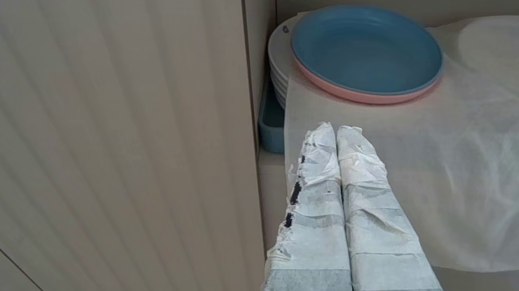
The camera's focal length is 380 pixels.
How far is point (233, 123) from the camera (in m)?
0.367
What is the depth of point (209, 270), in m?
0.561
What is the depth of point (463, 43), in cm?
53.4
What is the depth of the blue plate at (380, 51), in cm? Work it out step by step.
True size ≈ 19.1 cm
Opposite edges: (291, 43), (441, 57)
Size in the image = √((441 − 291)² + (57 − 43)²) = 151 px
Depth = focal length × true size / size in the image = 380 × 19.1 / 151 = 48.1 cm
